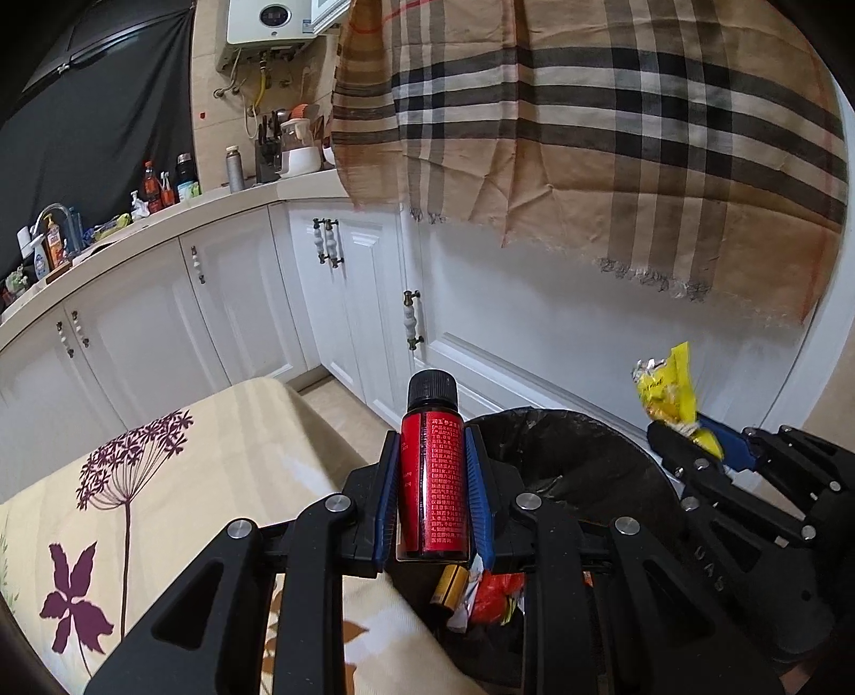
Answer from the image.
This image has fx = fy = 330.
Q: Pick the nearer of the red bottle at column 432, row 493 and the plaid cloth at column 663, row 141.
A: The red bottle.
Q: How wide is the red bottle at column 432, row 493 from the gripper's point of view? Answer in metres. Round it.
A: 0.02 metres.
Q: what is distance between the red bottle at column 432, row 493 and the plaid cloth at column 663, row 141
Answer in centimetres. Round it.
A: 28 centimetres.
